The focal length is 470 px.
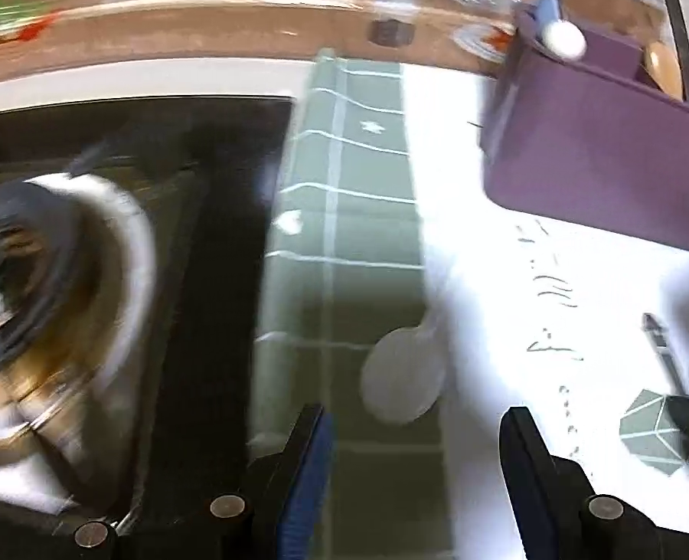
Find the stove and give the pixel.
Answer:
(7, 305)

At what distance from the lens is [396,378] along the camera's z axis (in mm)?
203

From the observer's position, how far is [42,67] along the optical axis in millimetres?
350

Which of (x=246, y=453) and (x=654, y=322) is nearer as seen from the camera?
(x=246, y=453)

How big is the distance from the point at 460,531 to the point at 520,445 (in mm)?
93

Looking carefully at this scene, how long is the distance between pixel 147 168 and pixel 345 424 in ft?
0.56

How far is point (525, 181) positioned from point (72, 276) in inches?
9.69

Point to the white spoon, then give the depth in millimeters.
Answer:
[405, 370], 206 millimeters

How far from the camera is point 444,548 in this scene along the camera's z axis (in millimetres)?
159

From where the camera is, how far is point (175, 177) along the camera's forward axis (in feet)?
0.82

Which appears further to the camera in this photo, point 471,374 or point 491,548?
point 471,374

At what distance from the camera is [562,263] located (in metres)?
0.25

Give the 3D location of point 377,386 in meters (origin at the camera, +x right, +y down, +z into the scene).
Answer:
(0.014, 0.046, 0.200)

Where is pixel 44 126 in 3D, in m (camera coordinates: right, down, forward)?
(-0.238, -0.118, 0.298)

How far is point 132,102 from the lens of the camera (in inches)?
12.44

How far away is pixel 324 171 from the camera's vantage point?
10.77 inches

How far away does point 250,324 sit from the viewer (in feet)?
0.69

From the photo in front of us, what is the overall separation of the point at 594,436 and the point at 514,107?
17.6 centimetres

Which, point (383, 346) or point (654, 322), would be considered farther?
point (654, 322)
